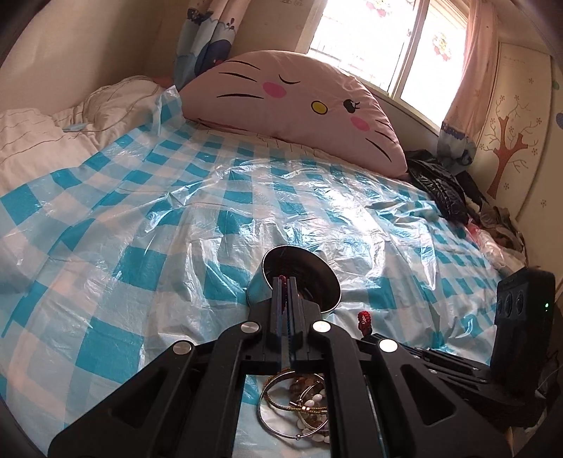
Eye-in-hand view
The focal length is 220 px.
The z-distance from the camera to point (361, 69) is 1062 mm.
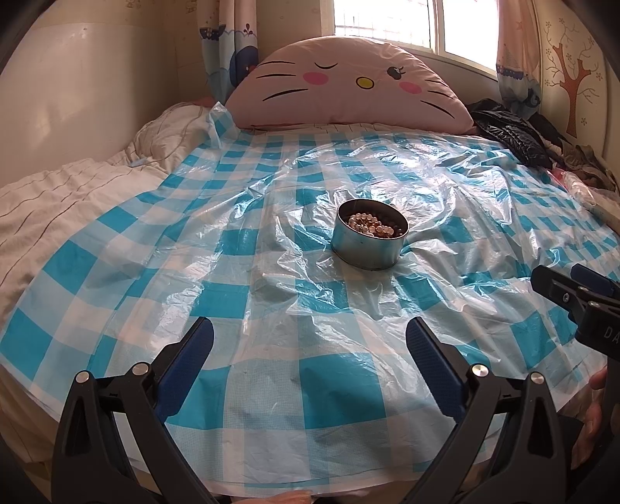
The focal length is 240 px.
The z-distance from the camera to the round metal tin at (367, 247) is 274 mm.
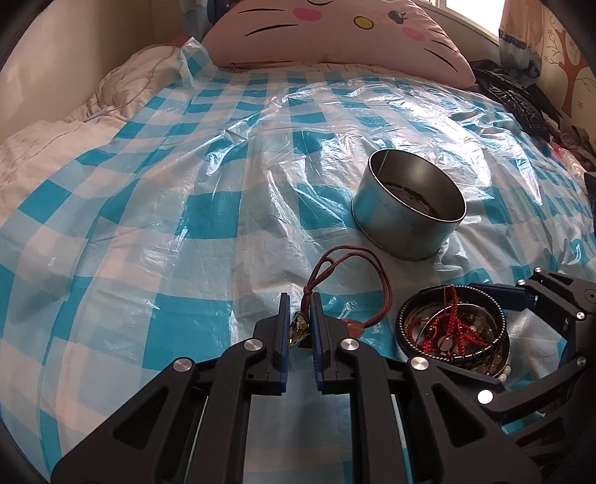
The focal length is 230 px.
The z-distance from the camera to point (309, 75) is 573 mm.
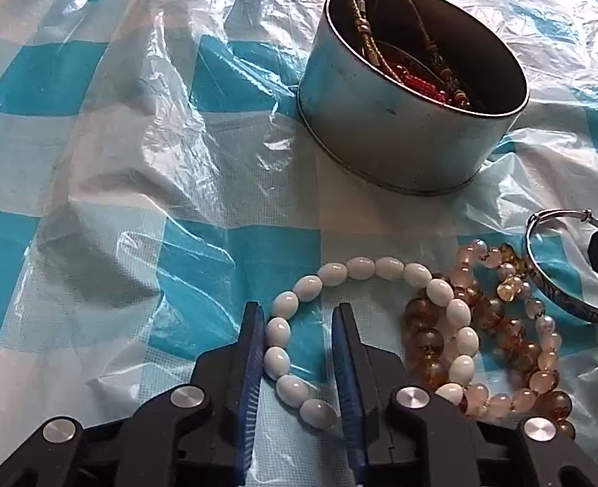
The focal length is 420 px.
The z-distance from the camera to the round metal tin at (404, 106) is 139 mm.
